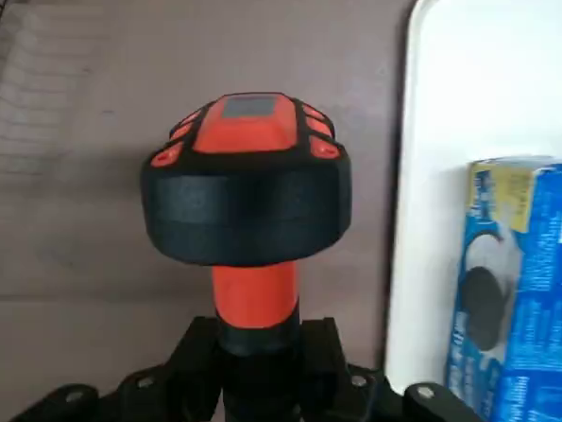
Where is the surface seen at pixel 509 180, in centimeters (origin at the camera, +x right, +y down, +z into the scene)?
(12.6, -1.7, 19.8)

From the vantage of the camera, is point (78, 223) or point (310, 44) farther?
point (78, 223)

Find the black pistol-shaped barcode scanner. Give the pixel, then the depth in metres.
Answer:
[246,193], 0.080 metres

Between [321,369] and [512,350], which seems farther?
[512,350]

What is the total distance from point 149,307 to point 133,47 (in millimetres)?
180

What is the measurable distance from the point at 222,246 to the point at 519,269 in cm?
18.0

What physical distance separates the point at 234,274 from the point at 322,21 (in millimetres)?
189

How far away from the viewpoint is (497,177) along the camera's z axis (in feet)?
0.687

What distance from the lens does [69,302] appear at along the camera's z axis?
0.904ft

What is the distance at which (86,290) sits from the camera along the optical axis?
0.273m

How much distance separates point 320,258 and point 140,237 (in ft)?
0.425

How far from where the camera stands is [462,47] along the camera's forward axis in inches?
8.84

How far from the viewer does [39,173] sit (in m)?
0.258

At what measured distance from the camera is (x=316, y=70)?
23.3 centimetres

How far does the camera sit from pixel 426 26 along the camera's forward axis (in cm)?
22.4

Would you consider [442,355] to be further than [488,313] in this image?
Yes

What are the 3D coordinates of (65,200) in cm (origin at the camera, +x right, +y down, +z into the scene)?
(-15.3, -0.8, 26.0)

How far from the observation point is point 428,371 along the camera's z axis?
266 mm
